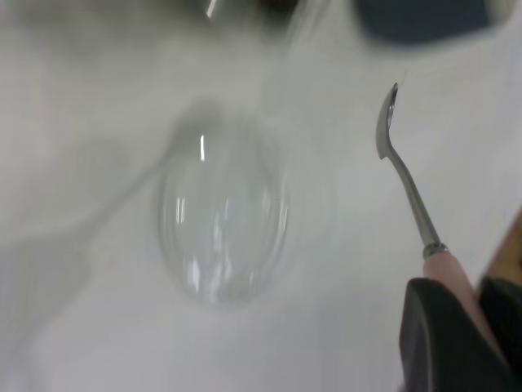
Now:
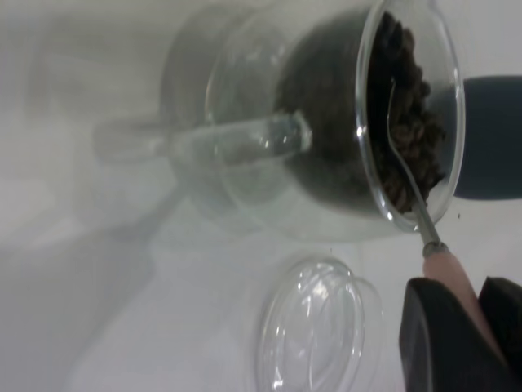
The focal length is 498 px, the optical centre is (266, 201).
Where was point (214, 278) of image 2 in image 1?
[97, 153]
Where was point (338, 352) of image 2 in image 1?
[265, 226]
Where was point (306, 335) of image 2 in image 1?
[223, 210]
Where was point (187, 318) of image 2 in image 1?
[69, 194]
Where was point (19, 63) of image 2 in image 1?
out of view
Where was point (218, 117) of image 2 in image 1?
out of view
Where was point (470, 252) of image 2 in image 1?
[418, 126]
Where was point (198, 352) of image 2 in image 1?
[91, 227]
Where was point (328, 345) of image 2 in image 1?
[252, 220]
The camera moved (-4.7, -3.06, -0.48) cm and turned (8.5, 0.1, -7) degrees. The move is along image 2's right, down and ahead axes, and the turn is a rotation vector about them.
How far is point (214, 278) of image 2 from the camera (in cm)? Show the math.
In image 1: (97, 153)
Lens distortion: small
Without the rotation = (97, 153) rotated by (-8.5, -0.1, 7) degrees = (100, 207)
Disparity in x = 100 - 214 = -114 px
Pixels from centre = 100 - 266 = -166 px
Depth = (focal length * move right - pixels from centre * move ahead) / disparity = (498 * (-4.7) - (-166) * (-0.48)) / (-114) = (-2340.6 - 79.68) / (-114) = -2420.28 / (-114) = 21.2 cm
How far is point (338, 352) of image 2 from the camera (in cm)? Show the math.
In image 1: (265, 226)
Lens distortion: small
Without the rotation = (265, 226) rotated by (-8.5, -0.1, 7) degrees = (256, 301)
Disparity in x = 256 - 338 = -82 px
Pixels from centre = 256 - 266 = -10 px
Depth = (focal length * move right - pixels from centre * move ahead) / disparity = (498 * (-4.7) - (-10) * (-0.48)) / (-82) = (-2340.6 - 4.8) / (-82) = -2345.4 / (-82) = 28.6 cm
